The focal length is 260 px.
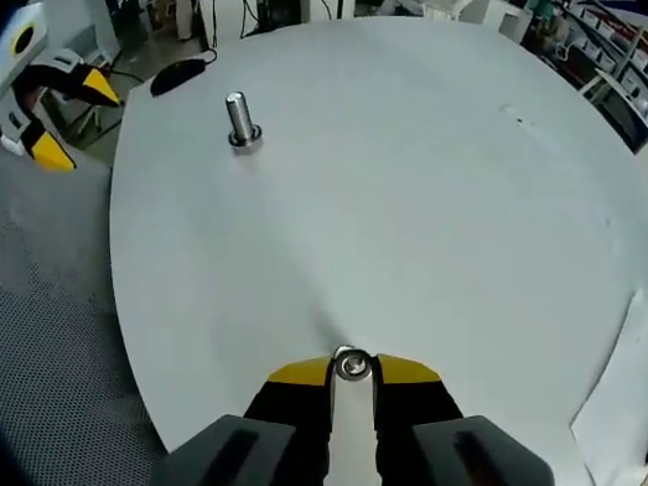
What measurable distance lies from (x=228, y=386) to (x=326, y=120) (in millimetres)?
286

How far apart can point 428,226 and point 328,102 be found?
0.667ft

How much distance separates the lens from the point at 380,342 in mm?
181

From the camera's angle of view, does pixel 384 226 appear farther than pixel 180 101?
No

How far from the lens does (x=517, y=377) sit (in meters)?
0.16

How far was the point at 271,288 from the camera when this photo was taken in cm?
20.1

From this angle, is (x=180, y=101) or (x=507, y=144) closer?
(x=507, y=144)

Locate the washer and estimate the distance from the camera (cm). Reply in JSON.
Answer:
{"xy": [353, 366], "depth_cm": 12.1}

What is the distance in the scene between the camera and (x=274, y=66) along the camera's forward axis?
354 millimetres

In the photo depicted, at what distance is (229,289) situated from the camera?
201 mm

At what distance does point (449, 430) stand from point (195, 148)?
0.33 metres

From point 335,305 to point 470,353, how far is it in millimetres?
117

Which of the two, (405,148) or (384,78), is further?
(384,78)

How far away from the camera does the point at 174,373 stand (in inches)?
6.70

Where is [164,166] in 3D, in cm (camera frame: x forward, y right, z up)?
(26.4, -19.5, 9.0)

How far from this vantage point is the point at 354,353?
12.3 centimetres

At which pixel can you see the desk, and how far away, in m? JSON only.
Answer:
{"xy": [450, 195], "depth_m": 0.236}

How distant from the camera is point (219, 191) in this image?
0.797 ft

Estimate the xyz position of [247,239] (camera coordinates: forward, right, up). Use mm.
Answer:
(219, -66, 3)
